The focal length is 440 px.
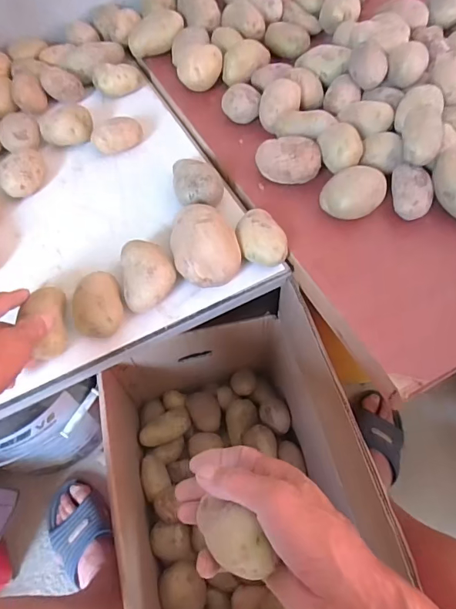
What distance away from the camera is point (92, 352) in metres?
0.469

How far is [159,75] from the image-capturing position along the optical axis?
691 mm

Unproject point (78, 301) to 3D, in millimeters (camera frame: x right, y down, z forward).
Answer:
(-157, -3, 456)

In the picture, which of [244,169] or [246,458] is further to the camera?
[244,169]

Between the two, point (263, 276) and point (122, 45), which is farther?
point (122, 45)

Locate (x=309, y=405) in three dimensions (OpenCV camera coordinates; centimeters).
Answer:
(11.1, 13.8, 59.5)

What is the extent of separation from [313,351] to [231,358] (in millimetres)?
259

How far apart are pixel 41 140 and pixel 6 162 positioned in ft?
0.269

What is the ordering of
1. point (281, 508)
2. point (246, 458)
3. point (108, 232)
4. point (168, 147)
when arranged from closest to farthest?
1. point (281, 508)
2. point (246, 458)
3. point (108, 232)
4. point (168, 147)

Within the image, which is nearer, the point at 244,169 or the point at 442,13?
the point at 244,169

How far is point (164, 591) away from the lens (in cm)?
61.2

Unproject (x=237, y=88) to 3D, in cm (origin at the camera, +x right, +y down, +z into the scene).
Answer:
(1.3, -29.6, 59.5)

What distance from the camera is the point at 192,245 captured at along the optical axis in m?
0.459

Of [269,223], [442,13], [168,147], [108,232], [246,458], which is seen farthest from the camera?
[442,13]

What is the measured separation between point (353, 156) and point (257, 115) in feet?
0.525

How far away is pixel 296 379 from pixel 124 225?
1.063 ft

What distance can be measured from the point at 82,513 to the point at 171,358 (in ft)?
0.942

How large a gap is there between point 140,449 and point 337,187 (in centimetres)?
52.1

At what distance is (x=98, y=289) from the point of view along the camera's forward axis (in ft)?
1.509

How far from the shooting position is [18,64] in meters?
0.673

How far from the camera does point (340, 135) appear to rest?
1.691 ft

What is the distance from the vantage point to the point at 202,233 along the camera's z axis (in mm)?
464

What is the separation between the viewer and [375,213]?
0.526 metres
